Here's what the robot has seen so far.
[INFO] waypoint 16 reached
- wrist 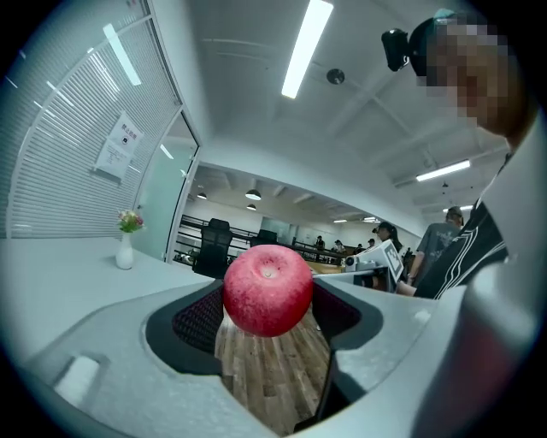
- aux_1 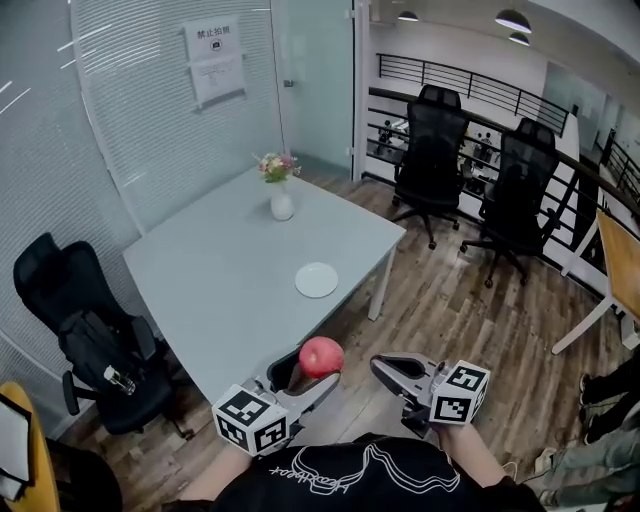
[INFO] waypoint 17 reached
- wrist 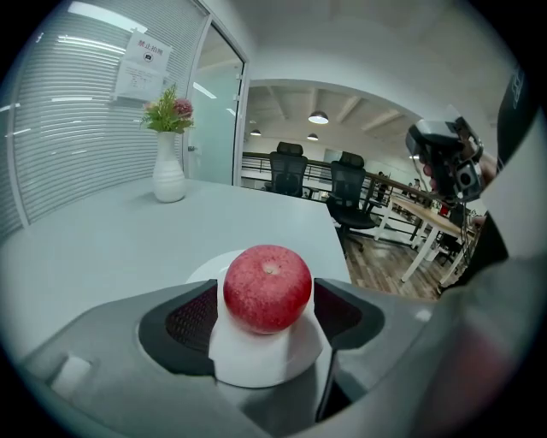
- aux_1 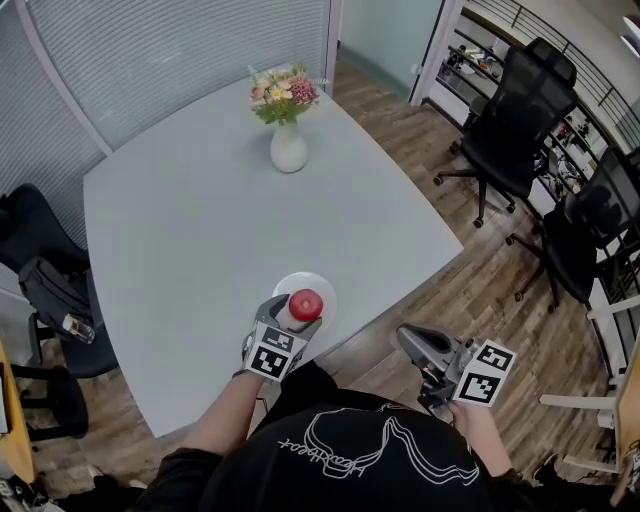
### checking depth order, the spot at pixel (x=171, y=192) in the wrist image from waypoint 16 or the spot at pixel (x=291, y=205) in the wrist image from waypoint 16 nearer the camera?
spot at pixel (x=171, y=192) in the wrist image from waypoint 16

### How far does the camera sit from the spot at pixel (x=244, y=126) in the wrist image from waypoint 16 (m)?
2.40

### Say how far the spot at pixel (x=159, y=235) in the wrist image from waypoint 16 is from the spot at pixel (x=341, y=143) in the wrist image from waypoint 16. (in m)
4.29

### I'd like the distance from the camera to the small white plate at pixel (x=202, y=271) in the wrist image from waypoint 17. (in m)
0.15

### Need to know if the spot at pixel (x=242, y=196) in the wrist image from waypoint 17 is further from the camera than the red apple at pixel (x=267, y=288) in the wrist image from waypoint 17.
Yes.

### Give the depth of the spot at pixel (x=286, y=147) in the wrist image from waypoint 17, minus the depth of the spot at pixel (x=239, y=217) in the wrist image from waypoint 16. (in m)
-3.16

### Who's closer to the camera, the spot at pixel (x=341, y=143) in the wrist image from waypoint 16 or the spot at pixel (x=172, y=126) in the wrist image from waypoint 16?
spot at pixel (x=172, y=126) in the wrist image from waypoint 16

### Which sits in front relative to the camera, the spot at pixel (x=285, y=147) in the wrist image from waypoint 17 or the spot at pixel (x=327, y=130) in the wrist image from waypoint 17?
spot at pixel (x=285, y=147) in the wrist image from waypoint 17

